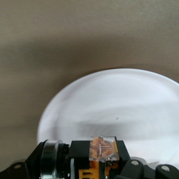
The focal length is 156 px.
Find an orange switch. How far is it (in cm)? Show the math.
Location: (100, 159)
Opposite edges: (89, 155), (118, 166)
Size in pixels = sqrt((118 - 89)**2 + (166 - 155)**2) = 31 px
Physical size ~ 2.4 cm
Depth = focal length * physical size / size in pixels = 156 * 2.4 / 31 = 12.1 cm
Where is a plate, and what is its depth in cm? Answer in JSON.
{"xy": [155, 109], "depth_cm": 16.3}
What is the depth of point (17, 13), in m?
0.147
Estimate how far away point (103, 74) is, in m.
0.149
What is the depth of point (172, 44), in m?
0.144
